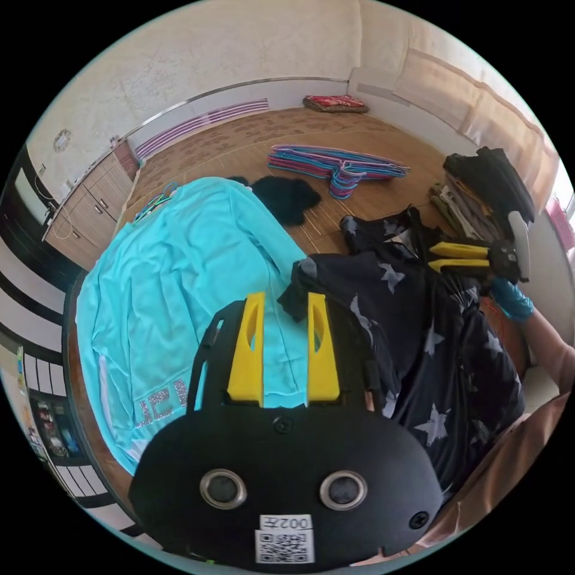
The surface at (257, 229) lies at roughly 0.30 m from the camera.
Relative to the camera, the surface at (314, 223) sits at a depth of 0.42 m.
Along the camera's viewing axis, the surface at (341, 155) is 0.48 m out.
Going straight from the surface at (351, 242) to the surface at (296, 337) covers 0.26 m.
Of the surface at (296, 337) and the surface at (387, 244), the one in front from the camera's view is the surface at (296, 337).
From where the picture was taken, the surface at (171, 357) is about 0.23 m away.
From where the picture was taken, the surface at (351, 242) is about 0.37 m away.
